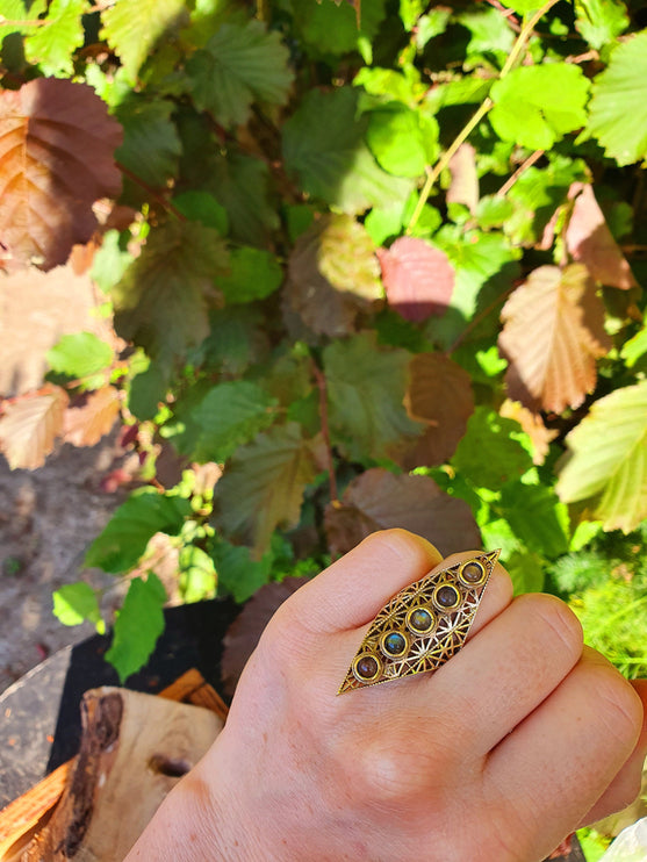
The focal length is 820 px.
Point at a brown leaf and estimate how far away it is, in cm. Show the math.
Position in the image: (400, 511)
Edges: (328, 507), (473, 518)
Span in the image = √((473 - 328)² + (518 - 507)²) = 145 px
True span ≈ 6.7 cm
Depth = focal length × true span / span in the image = 820 × 6.7 / 145 = 37.9 cm
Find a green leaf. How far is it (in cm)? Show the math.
Position in the image: (170, 289)
Edges: (145, 350), (198, 222)
Span in the image = √((198 - 145)² + (350 - 222)²) = 139 px
True span ≈ 7.2 cm
Depth = focal length × true span / span in the image = 820 × 7.2 / 139 = 42.5 cm
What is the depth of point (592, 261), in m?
0.414
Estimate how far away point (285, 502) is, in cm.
41.3
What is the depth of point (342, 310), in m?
0.437
